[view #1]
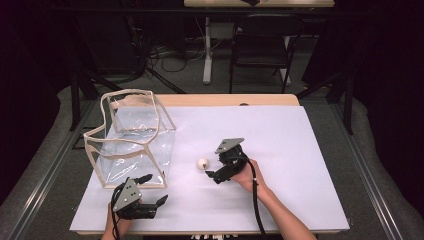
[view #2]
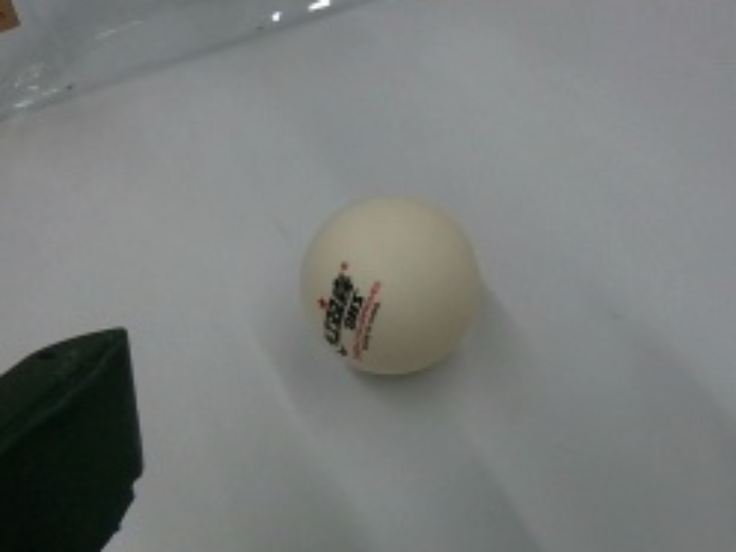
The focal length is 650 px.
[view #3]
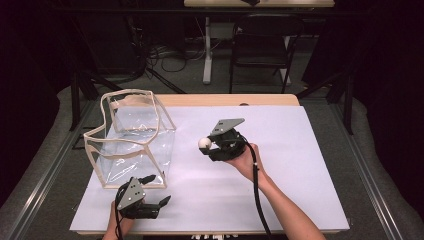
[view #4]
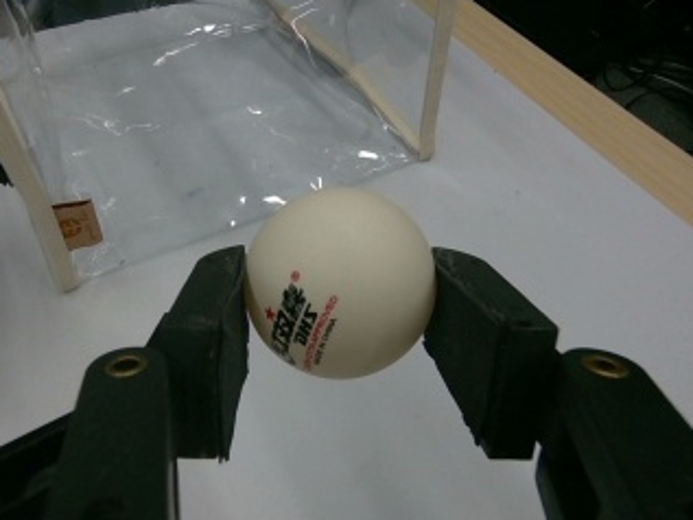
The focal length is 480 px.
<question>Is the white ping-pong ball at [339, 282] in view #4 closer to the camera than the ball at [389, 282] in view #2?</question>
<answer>Yep</answer>
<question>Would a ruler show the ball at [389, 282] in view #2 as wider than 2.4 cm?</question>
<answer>Yep</answer>
